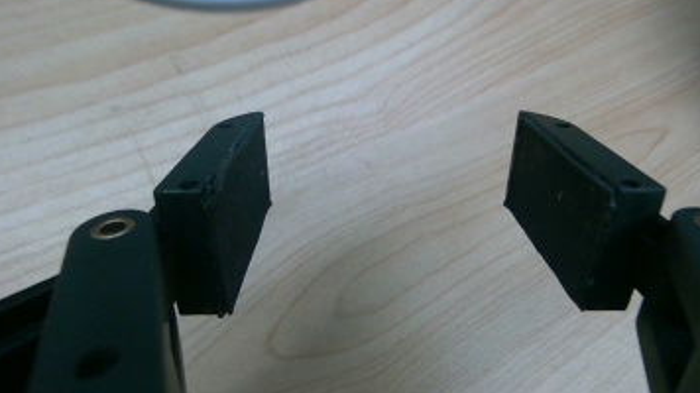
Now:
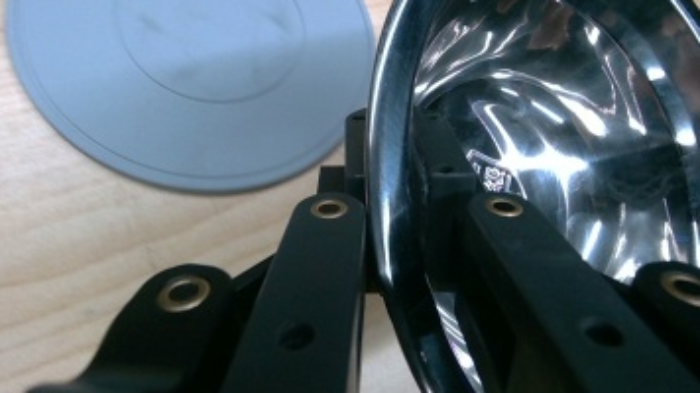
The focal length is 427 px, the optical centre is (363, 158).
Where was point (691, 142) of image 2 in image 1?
out of view
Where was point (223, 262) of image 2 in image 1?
[251, 65]
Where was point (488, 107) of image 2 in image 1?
out of view
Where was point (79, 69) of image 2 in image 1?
out of view
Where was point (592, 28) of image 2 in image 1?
out of view
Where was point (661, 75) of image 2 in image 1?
out of view
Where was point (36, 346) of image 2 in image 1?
[65, 136]
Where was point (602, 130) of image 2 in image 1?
out of view
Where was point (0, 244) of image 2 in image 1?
[31, 55]
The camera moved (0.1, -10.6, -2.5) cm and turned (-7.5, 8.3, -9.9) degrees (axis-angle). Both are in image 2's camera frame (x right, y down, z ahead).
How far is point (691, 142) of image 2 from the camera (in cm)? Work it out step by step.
Match in image 1: out of view, so can't triangulate
Depth ≈ 16.7 cm
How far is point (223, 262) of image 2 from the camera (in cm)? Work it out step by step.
Match in image 1: (251, 65)
Lens distortion: small
Without the rotation = (251, 65) rotated by (7.5, -8.3, 9.9) degrees = (200, -27)
Disparity in y = -27 − 262 = -289 px
Pixels from centre = -27 − 158 = -185 px
Depth = (focal length × move down − pixels from centre × move ahead) / disparity = (427 × (-10.6) − (-185) × (-2.5)) / (-289) = (-4526.2 − 462.5) / (-289) = -4988.7 / (-289) = 17.3 cm
